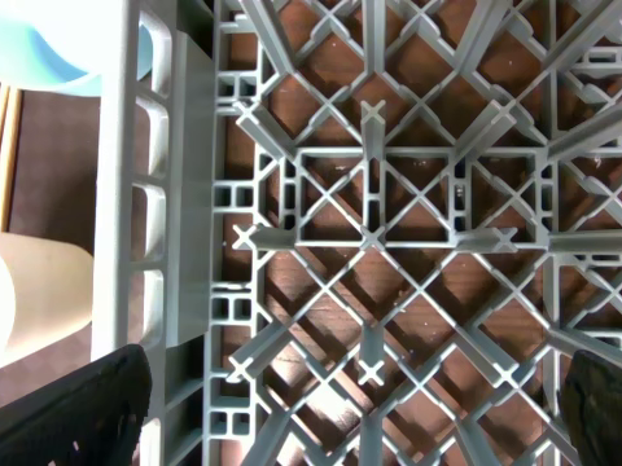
Prompt: How far is the light blue bowl @ 12,52 from me, looking through this camera?
Response: about 24.9 cm

Prompt: Before grasping the light blue bowl @ 12,52, what lateral and vertical alignment move is needed?
Response: left: 20.5 cm and up: 6.5 cm

